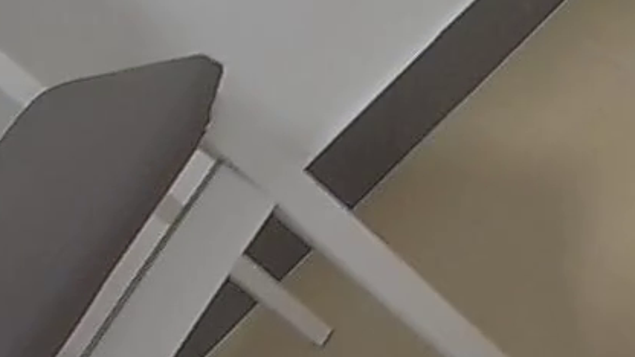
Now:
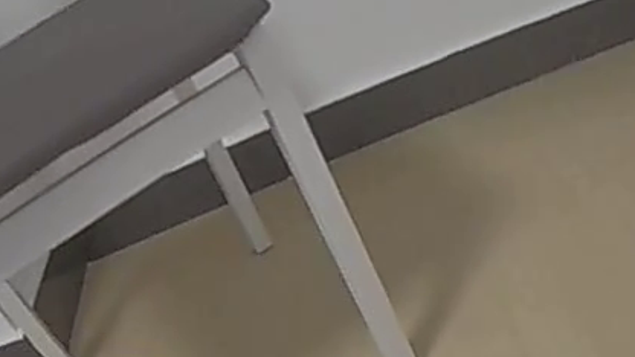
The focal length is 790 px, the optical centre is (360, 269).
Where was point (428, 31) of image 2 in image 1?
[405, 19]
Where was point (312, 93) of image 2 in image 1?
[303, 144]
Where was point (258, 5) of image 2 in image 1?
[206, 72]
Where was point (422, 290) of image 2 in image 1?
[537, 324]
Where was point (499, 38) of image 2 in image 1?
out of view
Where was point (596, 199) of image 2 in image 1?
out of view
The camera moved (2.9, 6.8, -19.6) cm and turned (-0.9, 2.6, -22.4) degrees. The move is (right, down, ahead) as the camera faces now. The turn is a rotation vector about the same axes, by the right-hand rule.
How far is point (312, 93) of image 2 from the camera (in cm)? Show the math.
Same point in image 1: (303, 144)
Lens distortion: small
Corrected for the turn = (303, 144) rotated by (0.9, -2.6, 22.4) degrees = (322, 112)
Shift in y = 112 - 93 = 19 px
Pixels from centre = 112 - 269 = -157 px
Depth = (focal length * move down - pixels from centre * move ahead) / shift = (790 * 6.8 - (-157) * (-19.6)) / 19 = (5372 - 3077.2) / 19 = 2294.8 / 19 = 120.8 cm
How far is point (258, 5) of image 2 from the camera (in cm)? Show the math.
Same point in image 1: (206, 72)
Lens distortion: too large to triangulate
Depth by eye: about 59.5 cm
